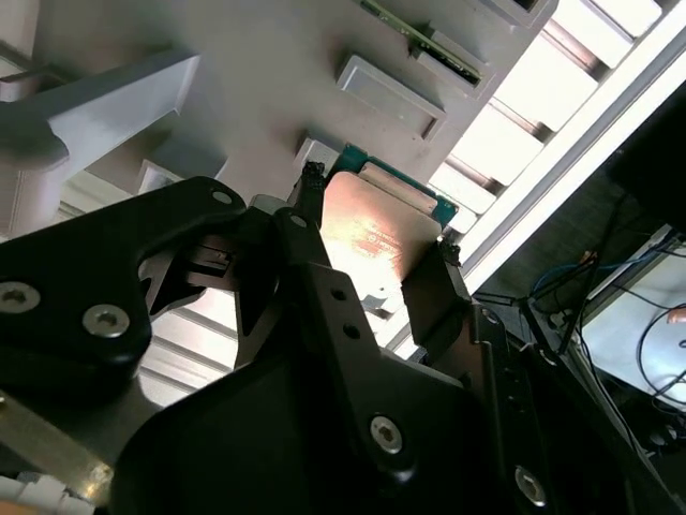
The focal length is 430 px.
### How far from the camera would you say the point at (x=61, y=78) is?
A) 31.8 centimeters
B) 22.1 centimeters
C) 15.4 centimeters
B)

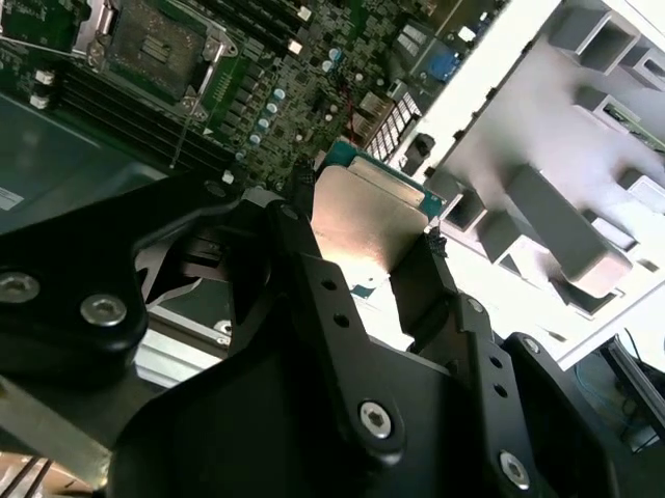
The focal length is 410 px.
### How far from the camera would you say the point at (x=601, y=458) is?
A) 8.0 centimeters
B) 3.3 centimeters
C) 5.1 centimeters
A)

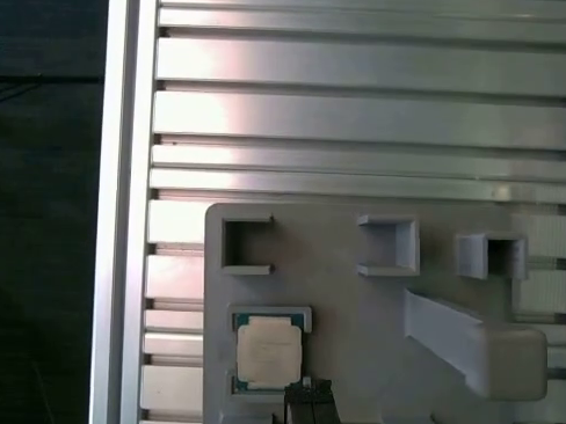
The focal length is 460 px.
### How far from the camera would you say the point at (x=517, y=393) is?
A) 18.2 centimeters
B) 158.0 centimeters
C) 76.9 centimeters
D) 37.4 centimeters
A)

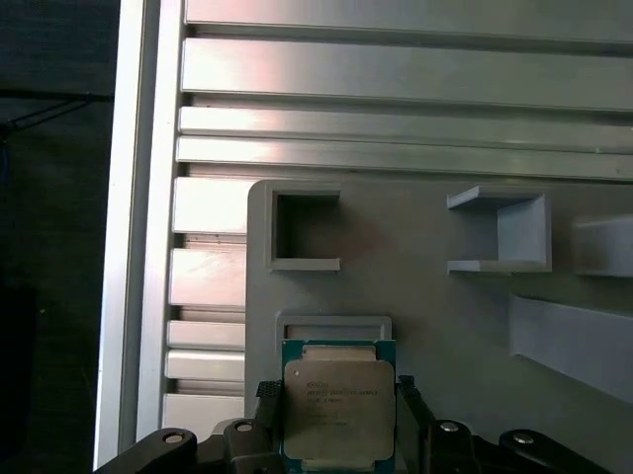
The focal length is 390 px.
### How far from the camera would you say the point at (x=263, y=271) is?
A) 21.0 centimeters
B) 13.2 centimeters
A)

